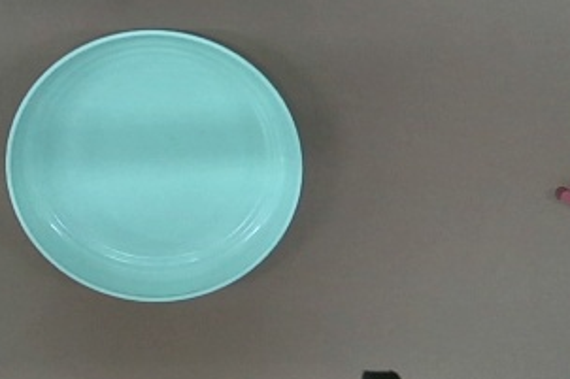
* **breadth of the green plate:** 19.7 centimeters
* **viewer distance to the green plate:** 50.7 centimeters
